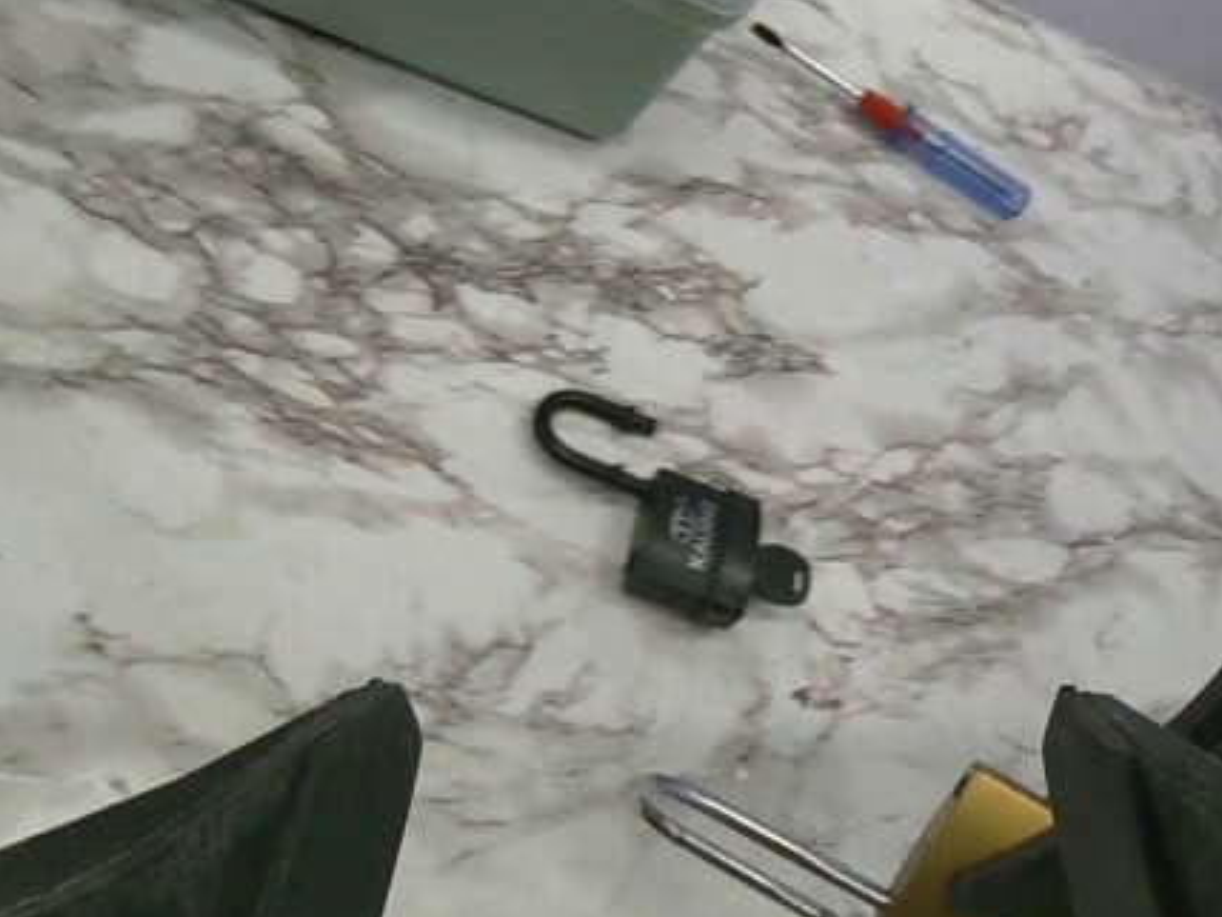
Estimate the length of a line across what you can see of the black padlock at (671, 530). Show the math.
Actual size: about 11.2 cm
Endpoints: (535, 423), (755, 596)
Apparent size = sqrt((755 - 535)^2 + (596 - 423)^2) = 280 px
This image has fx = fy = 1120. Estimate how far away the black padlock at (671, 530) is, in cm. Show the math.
Distance from the camera = focal length * actual size / apparent size = 1120 * 11.2 / 280 = 44.8 cm
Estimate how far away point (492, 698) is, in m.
0.410
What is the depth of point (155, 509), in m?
0.372
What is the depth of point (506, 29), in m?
0.455
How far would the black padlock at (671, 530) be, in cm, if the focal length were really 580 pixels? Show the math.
Distance from the camera = focal length * actual size / apparent size = 580 * 11.2 / 280 = 23.2 cm
